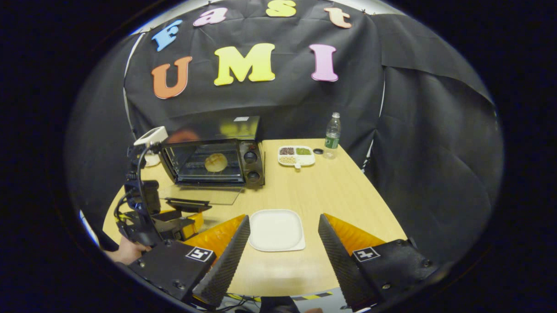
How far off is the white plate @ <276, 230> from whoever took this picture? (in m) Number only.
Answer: 0.328
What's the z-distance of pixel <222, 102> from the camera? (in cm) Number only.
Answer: 75.1
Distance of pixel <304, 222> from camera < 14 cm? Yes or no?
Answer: no
